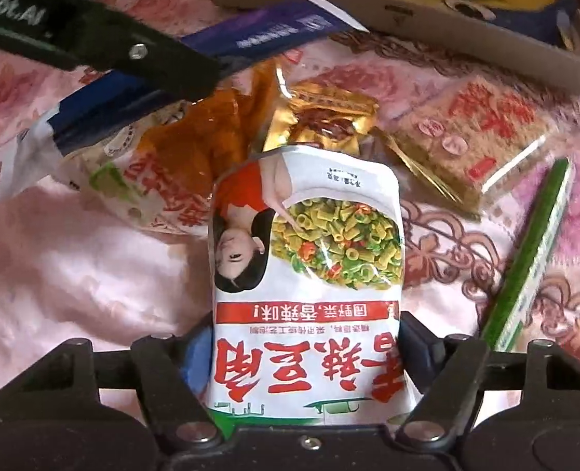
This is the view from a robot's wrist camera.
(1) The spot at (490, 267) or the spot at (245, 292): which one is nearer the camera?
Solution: The spot at (245, 292).
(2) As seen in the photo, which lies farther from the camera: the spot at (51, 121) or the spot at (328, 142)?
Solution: The spot at (328, 142).
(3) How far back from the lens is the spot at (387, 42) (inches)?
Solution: Approx. 11.3 in.
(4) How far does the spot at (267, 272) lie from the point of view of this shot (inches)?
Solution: Approx. 4.9 in.
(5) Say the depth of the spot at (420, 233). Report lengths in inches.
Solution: Approx. 7.5 in.
